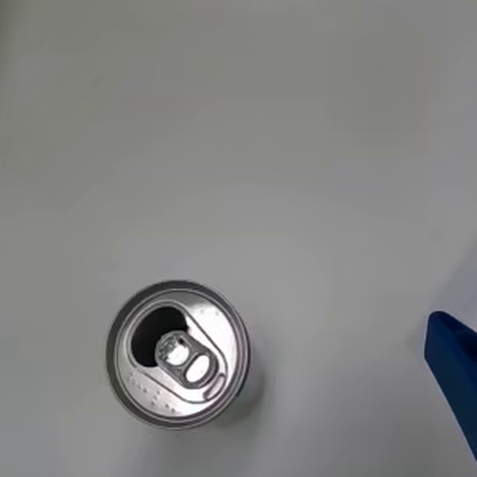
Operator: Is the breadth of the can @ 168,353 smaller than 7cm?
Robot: Yes.
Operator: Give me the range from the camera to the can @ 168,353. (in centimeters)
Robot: The depth is 22.7cm.
